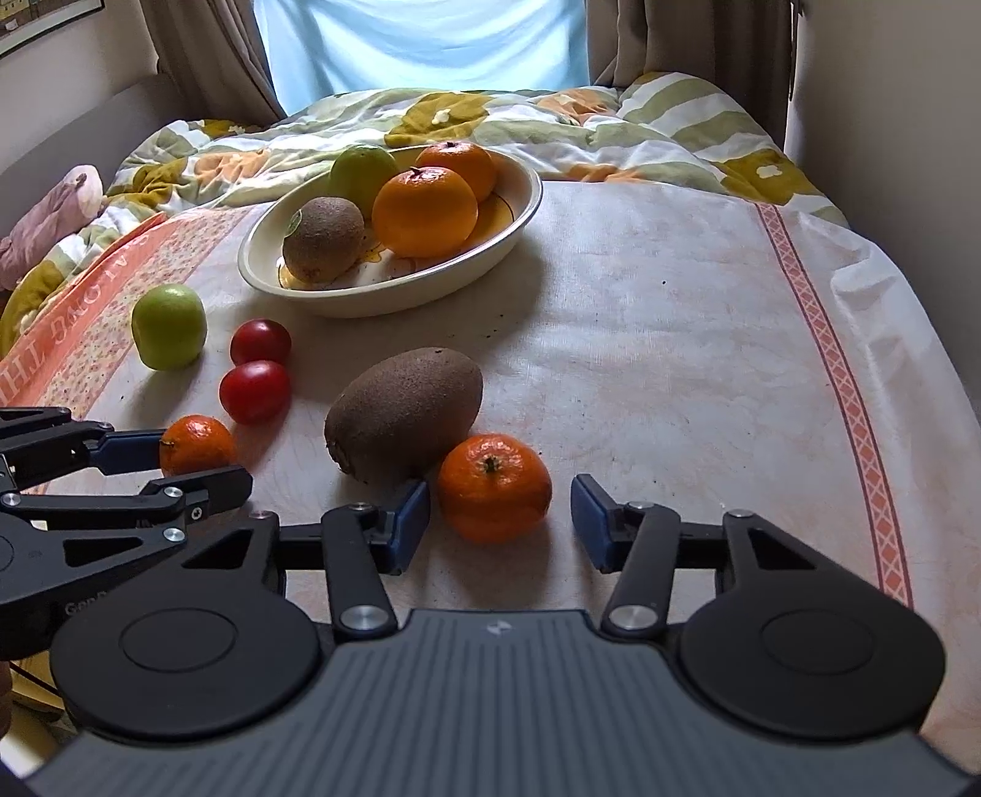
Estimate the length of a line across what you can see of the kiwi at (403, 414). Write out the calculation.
Physical size: about 6.4 cm
Edges: (340, 466), (471, 360)
Apparent size = sqrt((471 - 340)^2 + (466 - 360)^2) = 169 px
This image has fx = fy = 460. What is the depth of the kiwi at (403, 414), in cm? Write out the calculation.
Distance = focal length * physical size / apparent size = 460 * 6.4 / 169 = 17.4 cm
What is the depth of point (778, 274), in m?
0.244
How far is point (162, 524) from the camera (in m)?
0.107
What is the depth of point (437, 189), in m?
0.236
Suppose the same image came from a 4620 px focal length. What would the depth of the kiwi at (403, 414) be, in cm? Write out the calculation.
Distance = focal length * physical size / apparent size = 4620 * 6.4 / 169 = 175.0 cm
